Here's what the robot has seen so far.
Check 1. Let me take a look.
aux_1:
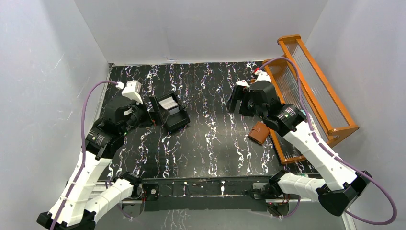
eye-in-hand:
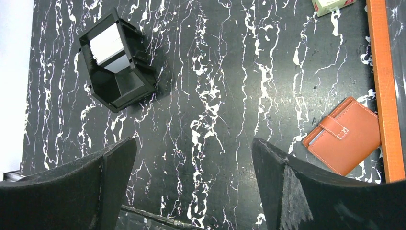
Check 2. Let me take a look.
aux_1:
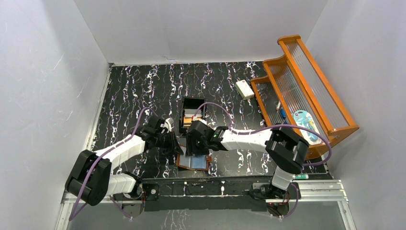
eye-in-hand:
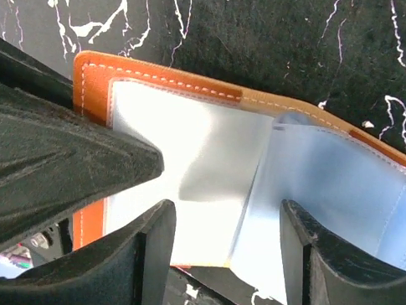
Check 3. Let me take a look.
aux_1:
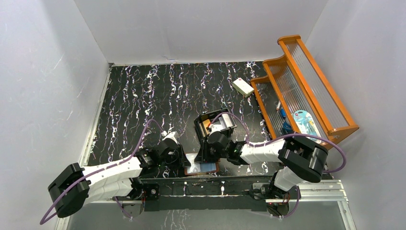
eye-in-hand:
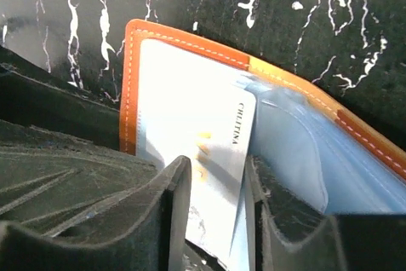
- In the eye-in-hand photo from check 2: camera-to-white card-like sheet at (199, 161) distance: 14 centimeters
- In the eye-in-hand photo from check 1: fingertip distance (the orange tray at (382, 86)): 31 centimeters
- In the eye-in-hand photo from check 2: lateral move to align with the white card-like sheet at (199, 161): Left: 1 centimeter
